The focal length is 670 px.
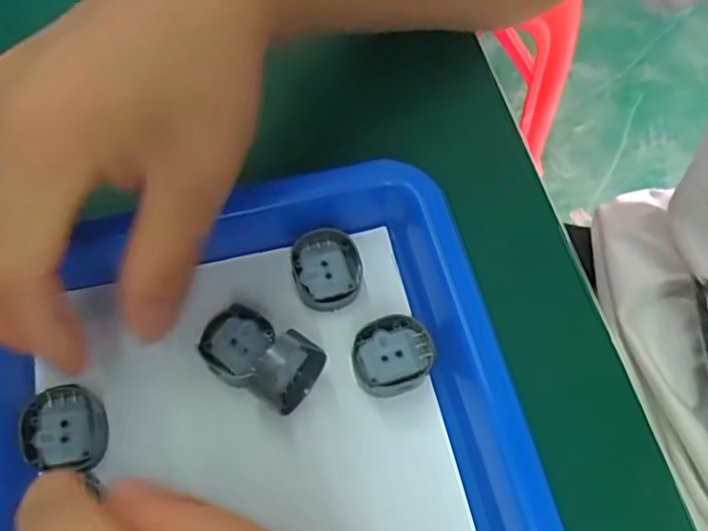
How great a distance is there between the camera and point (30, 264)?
0.555 ft

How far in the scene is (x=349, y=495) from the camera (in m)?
0.224

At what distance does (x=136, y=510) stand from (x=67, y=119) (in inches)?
3.84

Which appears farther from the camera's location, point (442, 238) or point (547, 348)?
point (547, 348)

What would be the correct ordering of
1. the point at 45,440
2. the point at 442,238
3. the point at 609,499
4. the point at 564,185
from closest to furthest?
the point at 45,440
the point at 442,238
the point at 609,499
the point at 564,185

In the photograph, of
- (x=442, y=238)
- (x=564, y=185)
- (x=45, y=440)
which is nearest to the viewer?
(x=45, y=440)

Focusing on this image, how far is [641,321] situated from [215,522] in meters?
0.278

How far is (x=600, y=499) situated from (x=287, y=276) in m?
0.176

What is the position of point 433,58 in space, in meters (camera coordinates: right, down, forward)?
(0.035, -0.092, 0.300)

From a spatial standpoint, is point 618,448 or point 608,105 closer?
point 618,448

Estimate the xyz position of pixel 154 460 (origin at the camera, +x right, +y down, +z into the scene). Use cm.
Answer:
(-6.7, 6.5, 22.2)

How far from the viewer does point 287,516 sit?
0.721ft

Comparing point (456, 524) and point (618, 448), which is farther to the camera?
point (618, 448)

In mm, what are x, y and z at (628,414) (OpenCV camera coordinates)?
(128, 70, 319)

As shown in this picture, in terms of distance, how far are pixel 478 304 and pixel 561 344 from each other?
0.303 feet

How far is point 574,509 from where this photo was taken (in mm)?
304

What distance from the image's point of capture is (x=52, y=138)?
0.527ft

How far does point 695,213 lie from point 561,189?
0.816 metres

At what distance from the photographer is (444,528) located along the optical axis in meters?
0.221

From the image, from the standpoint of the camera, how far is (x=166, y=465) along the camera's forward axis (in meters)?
0.222

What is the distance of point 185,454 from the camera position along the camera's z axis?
0.736ft

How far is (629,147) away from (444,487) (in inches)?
42.65

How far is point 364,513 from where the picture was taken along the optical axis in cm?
22.2
